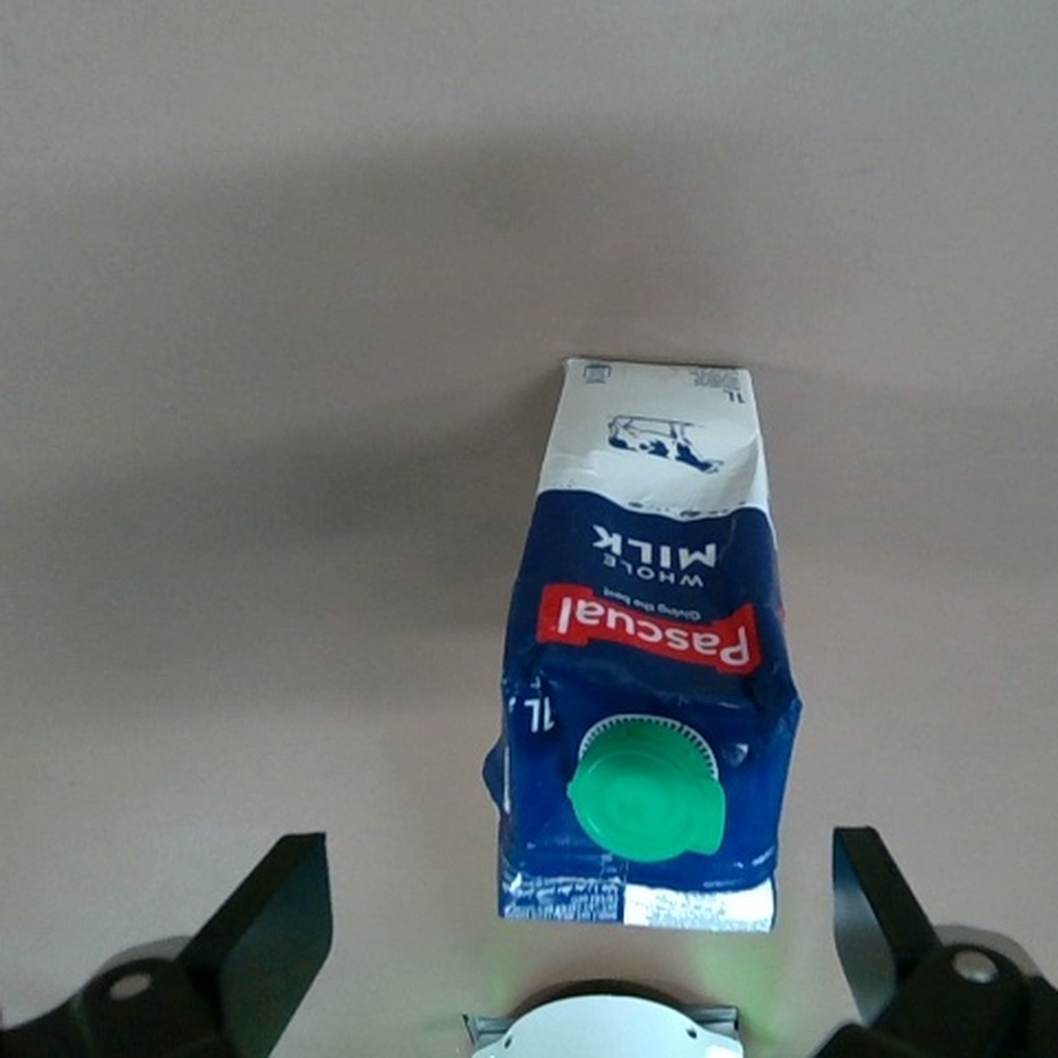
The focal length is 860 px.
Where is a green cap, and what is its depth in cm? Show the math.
Pixel: (644, 792)
Edge pixels: (567, 789), (721, 789)
Span in the image = 721 - 567 = 154 px
Real span ≈ 3.5 cm
Depth = focal length · real span / span in the image = 860 · 3.5 / 154 = 19.5 cm
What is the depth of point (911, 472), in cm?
37.4
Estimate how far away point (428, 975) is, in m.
0.564
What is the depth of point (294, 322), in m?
0.343
